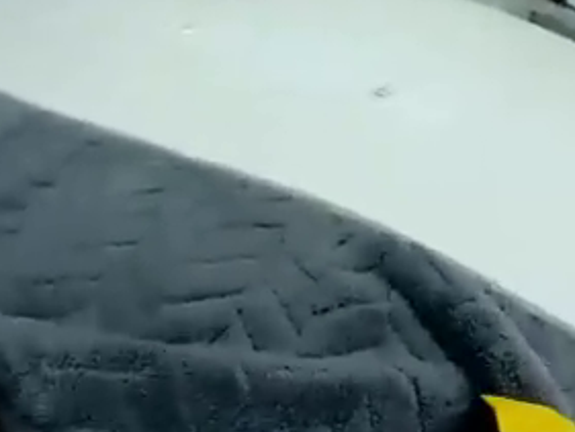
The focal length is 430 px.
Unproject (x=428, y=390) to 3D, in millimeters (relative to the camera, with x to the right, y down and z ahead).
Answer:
(40, 48, 110)

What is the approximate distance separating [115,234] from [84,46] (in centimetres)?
27.8

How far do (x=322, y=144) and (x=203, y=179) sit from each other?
0.245 ft

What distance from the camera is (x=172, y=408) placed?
0.331ft

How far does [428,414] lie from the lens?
104 millimetres

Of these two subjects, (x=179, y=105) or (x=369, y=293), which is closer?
(x=369, y=293)

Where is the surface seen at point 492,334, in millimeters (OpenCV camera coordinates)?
(64, 36, 120)

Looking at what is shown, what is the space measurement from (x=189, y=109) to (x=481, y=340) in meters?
0.207

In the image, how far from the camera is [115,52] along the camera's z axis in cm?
33.2

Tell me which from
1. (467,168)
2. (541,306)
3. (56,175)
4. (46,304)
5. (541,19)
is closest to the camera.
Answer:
(46,304)

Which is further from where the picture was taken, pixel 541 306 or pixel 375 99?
pixel 375 99

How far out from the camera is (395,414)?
10.4 centimetres

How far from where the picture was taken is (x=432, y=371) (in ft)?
0.377

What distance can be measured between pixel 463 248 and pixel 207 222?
0.111m

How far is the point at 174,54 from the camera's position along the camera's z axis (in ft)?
1.084

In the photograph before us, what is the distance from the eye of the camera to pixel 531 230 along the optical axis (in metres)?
0.197

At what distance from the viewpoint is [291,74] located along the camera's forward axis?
311mm

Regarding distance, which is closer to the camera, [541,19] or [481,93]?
[481,93]

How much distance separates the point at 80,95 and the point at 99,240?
16.3 centimetres

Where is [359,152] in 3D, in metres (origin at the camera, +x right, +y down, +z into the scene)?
(0.039, -0.034, 0.233)

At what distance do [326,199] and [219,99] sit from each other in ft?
0.378

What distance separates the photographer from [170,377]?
10.6 centimetres

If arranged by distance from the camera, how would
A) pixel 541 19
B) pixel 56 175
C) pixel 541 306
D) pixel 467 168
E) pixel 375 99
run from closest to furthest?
pixel 541 306
pixel 56 175
pixel 467 168
pixel 375 99
pixel 541 19
